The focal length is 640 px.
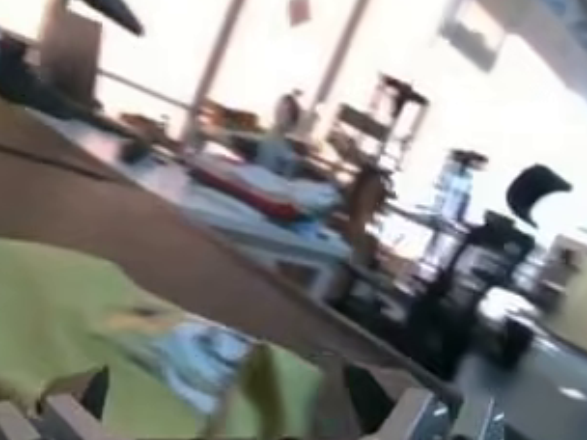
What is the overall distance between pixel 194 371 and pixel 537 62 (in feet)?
18.013

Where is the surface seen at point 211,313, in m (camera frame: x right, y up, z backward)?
(-0.072, -0.080, -0.542)

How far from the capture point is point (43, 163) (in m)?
0.810

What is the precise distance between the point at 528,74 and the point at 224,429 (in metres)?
5.459

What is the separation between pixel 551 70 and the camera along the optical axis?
5.476 meters

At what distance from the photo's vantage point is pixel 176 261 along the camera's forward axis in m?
0.645

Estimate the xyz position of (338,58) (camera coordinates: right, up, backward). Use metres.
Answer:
(0.284, 1.082, -4.374)

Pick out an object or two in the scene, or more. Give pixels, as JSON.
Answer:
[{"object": "T-shirt", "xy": [31, 315]}]

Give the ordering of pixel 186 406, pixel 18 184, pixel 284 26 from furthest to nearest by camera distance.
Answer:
pixel 284 26 > pixel 18 184 > pixel 186 406

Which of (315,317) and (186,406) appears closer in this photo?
(186,406)

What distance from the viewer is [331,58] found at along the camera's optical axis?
4.337 meters

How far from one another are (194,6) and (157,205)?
3158 millimetres

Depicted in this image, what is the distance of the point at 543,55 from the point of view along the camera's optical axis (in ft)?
17.624

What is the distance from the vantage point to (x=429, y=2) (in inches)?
183.47

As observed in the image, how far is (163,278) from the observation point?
573 mm

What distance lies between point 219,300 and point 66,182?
1.002ft

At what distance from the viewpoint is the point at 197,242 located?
0.756 meters

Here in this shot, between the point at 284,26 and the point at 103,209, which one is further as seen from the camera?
the point at 284,26
